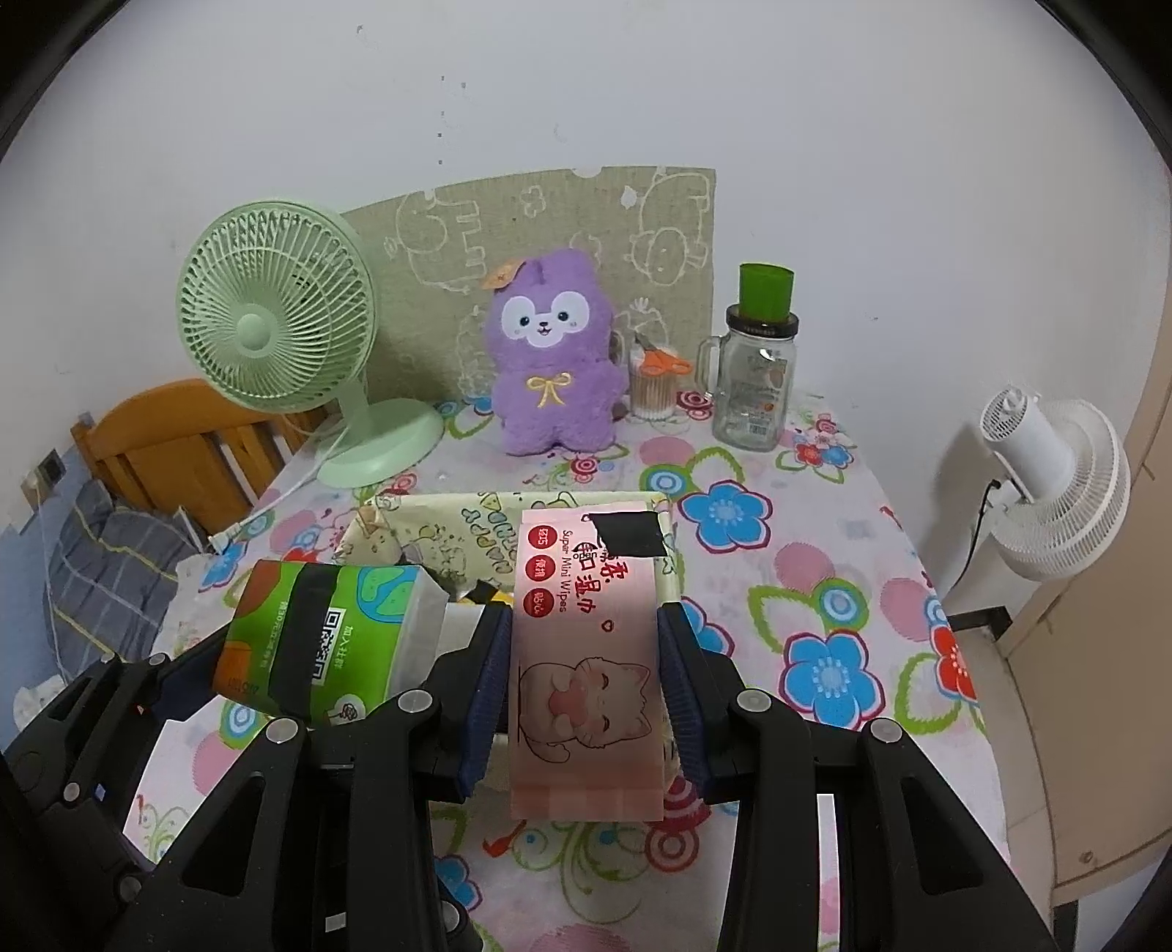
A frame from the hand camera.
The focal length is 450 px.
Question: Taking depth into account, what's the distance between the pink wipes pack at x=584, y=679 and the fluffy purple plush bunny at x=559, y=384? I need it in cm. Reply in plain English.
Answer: distance from the pink wipes pack at x=584, y=679 to the fluffy purple plush bunny at x=559, y=384 is roughly 35.7 centimeters

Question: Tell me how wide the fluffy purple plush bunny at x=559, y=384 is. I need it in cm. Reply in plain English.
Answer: The breadth of the fluffy purple plush bunny at x=559, y=384 is about 11.7 centimeters.

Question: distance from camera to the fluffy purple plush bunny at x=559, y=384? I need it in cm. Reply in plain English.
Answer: The picture puts the fluffy purple plush bunny at x=559, y=384 at a depth of 42.8 centimeters.

